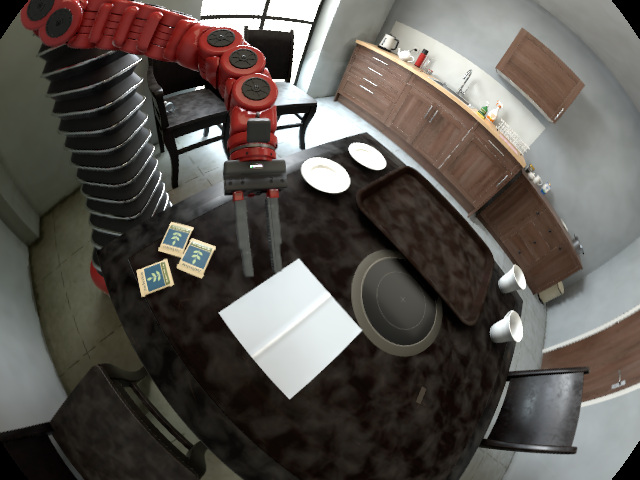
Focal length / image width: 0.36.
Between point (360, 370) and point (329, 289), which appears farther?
point (329, 289)

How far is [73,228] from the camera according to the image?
856 mm

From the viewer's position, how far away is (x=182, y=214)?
0.394 meters

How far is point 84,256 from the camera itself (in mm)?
828

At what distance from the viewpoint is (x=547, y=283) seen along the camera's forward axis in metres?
1.741

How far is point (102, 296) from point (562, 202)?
13.557ft

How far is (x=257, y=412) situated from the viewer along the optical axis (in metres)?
0.264

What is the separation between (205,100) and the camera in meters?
1.116

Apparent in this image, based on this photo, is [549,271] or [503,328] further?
[549,271]

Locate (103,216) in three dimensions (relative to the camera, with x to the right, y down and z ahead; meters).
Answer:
(-0.835, -0.091, 0.592)

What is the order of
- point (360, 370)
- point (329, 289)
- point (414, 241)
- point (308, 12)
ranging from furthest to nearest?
point (308, 12)
point (414, 241)
point (329, 289)
point (360, 370)

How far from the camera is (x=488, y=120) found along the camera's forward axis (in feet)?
5.775

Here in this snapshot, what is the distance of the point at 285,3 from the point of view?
1.249m

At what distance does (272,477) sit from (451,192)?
268.9cm

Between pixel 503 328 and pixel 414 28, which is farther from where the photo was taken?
pixel 414 28

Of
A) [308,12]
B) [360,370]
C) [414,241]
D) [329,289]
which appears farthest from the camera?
[308,12]

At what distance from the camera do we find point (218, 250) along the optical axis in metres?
0.382

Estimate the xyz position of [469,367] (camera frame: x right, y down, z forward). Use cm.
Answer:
(35.7, 30.4, 40.1)

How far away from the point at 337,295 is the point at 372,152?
495mm

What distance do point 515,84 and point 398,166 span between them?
211.0 cm

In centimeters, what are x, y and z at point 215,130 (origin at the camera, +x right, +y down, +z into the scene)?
(-89.9, -94.2, 165.9)

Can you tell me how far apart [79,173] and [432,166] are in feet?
9.250

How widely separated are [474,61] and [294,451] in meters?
3.200
